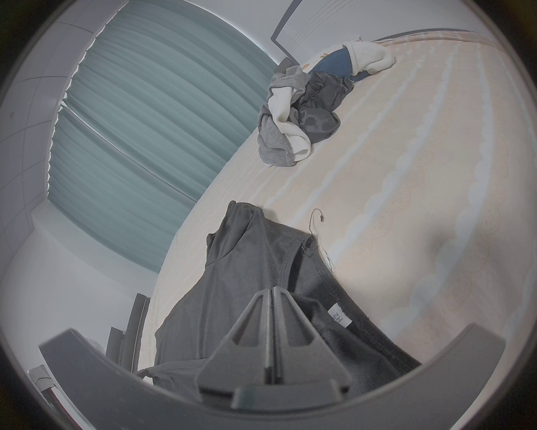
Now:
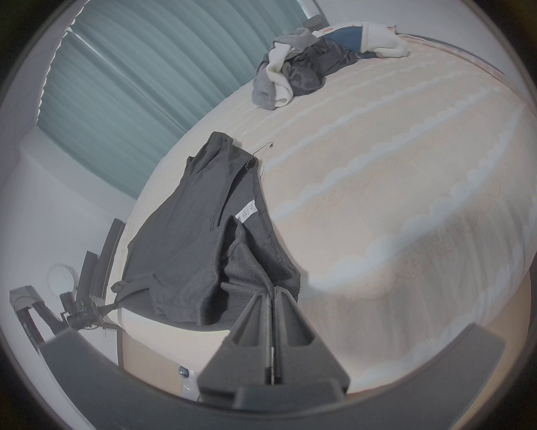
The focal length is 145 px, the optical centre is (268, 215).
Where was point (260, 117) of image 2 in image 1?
[282, 178]
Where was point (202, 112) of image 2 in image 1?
[208, 179]
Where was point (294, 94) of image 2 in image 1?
[312, 141]
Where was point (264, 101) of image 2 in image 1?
[279, 158]
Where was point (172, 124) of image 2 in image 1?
[181, 195]
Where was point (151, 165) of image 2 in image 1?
[167, 237]
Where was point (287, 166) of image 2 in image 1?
[369, 250]
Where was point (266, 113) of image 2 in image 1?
[287, 171]
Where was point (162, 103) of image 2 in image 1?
[168, 177]
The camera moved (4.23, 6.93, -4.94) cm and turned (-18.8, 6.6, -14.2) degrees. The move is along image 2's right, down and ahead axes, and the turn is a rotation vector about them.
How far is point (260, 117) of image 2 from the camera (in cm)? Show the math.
Match in image 1: (282, 178)
Lens distortion: too large to triangulate
Depth ≈ 29.3 cm
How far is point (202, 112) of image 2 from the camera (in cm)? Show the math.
Match in image 1: (208, 179)
Lens distortion: too large to triangulate
Depth ≈ 124.7 cm
